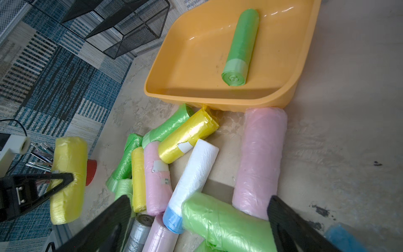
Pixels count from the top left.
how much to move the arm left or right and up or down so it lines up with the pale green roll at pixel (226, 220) Right by 3.4 centimetres; down by 9.4 centimetres
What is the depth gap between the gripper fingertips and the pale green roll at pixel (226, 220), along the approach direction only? Approx. 4.8 centimetres
